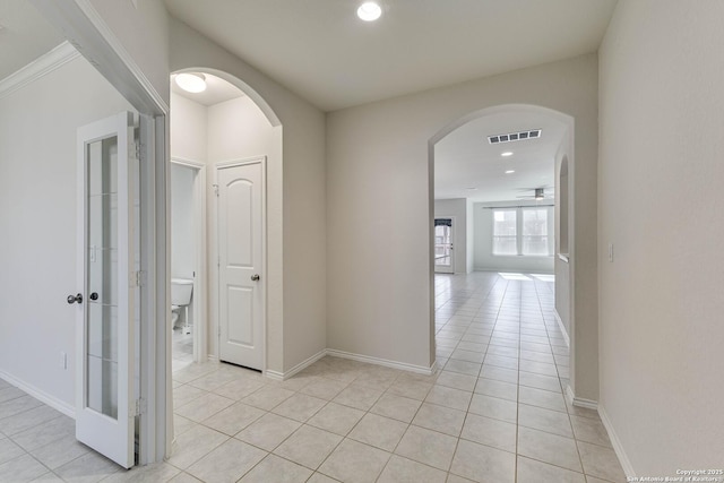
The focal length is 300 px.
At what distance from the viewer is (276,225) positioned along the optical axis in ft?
9.61

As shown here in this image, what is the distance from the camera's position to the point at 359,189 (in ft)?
10.9

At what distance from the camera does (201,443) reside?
78.1 inches

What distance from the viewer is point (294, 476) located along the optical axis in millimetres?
1701

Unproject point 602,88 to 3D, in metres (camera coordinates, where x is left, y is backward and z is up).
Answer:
(-1.81, -2.25, 1.15)

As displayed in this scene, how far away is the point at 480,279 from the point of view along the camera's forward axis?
9.62m

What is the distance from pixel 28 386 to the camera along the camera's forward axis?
2.62 metres

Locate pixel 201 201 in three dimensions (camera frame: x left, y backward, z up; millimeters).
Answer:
(1791, -3334, 443)

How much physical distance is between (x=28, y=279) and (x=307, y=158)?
2.71 meters

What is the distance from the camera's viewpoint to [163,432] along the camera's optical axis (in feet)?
5.96

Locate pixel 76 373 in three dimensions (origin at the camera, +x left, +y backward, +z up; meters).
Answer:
(1.94, -2.03, -0.90)

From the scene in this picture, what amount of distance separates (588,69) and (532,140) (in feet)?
7.97

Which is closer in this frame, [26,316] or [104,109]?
[104,109]

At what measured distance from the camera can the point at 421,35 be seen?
2172 mm

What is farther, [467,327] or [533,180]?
[533,180]

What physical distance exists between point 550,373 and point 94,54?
4.05 metres

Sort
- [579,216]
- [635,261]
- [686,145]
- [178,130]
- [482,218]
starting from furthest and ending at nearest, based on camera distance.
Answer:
1. [482,218]
2. [178,130]
3. [579,216]
4. [635,261]
5. [686,145]

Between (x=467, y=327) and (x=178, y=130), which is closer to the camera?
(x=178, y=130)

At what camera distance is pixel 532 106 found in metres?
2.58

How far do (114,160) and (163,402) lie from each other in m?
1.54

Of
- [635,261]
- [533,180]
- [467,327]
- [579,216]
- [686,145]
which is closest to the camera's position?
[686,145]

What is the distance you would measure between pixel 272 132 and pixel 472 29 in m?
1.97

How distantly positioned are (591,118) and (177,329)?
5.68m
